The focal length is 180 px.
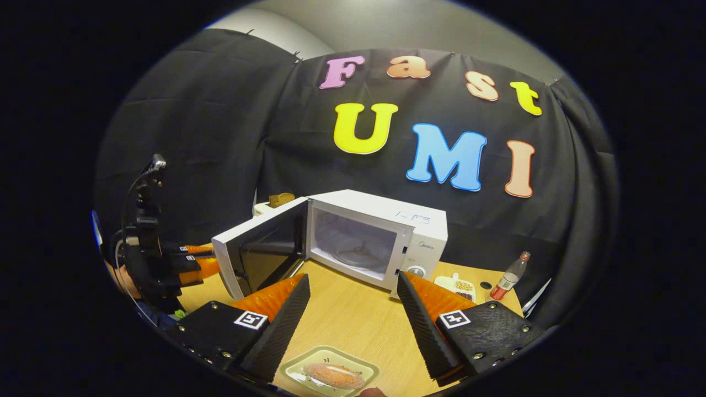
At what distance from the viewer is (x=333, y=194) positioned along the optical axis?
624 millimetres

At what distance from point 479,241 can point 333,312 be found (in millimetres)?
703

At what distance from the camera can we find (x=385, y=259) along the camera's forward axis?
1.793 feet

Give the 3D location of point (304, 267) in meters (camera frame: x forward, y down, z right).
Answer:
(0.518, 0.234, -0.159)

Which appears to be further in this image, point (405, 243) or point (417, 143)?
point (417, 143)

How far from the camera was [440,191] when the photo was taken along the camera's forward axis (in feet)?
2.347

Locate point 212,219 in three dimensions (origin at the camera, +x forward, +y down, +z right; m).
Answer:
(0.959, 0.132, -1.009)

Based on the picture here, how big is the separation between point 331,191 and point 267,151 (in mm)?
530

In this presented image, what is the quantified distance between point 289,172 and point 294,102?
21.07 inches

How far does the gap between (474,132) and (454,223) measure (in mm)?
484

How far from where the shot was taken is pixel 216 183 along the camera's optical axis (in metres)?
0.933

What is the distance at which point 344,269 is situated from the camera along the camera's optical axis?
0.504 meters

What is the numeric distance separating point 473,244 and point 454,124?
628mm

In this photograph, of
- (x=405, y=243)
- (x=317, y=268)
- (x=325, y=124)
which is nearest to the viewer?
(x=405, y=243)

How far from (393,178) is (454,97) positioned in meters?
0.574

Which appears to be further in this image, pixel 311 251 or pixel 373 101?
pixel 373 101

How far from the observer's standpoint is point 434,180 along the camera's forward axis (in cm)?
72.0

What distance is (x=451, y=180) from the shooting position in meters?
0.688

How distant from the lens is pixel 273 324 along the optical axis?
0.066 metres

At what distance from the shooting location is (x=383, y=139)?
2.573 ft

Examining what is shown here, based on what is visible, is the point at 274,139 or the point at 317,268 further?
the point at 274,139

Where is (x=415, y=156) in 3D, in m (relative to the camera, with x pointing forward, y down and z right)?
(0.742, -0.236, 0.278)

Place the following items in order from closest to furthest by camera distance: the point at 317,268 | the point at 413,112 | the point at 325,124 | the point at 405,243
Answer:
1. the point at 405,243
2. the point at 317,268
3. the point at 413,112
4. the point at 325,124
